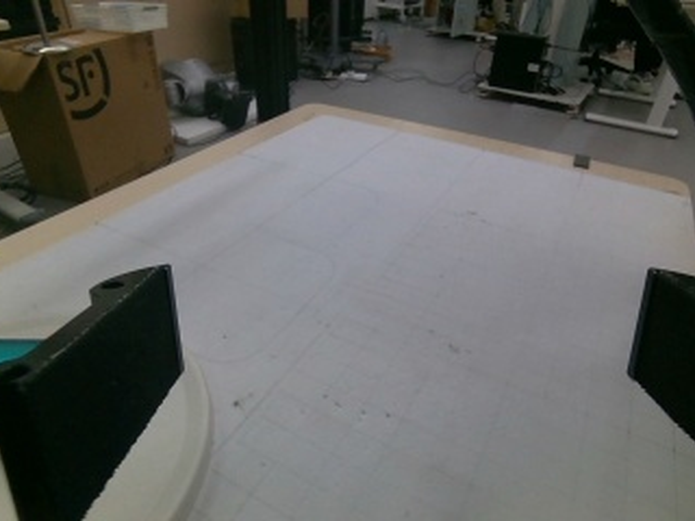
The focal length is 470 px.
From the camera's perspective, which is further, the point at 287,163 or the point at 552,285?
the point at 287,163

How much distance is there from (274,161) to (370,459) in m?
0.406

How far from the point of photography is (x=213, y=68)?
3.150 m

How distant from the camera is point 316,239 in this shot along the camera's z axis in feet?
1.419

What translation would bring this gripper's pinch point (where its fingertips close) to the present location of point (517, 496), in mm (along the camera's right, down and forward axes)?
(75, 113, 125)

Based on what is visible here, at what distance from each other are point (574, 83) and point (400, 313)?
3779 mm

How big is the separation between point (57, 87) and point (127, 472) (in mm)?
1648

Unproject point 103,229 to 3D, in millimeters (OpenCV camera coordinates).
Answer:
(-223, -29, 434)

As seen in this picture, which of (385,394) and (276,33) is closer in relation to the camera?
(385,394)

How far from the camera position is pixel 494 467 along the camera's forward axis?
251 mm

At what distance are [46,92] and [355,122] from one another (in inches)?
51.97

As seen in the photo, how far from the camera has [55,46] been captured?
1505 millimetres

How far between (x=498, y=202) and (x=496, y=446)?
315 millimetres

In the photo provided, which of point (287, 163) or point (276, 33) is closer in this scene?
point (287, 163)

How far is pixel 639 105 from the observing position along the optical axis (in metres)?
3.383

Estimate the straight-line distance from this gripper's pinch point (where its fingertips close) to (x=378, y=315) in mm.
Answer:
239

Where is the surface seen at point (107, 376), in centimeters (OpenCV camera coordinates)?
(-3.5, 1.7, 6.9)

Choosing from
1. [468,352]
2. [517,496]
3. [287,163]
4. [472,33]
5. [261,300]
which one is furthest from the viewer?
[472,33]

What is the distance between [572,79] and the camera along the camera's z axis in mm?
3420

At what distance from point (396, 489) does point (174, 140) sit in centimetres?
224.7

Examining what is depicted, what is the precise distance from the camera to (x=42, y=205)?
1719 mm

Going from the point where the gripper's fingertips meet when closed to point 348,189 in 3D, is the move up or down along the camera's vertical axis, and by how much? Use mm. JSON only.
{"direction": "up", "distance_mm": 85}

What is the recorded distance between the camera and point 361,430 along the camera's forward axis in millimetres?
267

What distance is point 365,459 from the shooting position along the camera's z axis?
253 millimetres

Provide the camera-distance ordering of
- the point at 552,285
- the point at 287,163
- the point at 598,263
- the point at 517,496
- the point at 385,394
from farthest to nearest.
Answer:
the point at 287,163, the point at 598,263, the point at 552,285, the point at 385,394, the point at 517,496

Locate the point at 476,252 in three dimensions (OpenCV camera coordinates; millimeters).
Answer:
(118, -7, 426)

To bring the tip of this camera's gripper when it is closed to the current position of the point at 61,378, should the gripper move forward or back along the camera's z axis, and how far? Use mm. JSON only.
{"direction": "back", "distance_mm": 53}
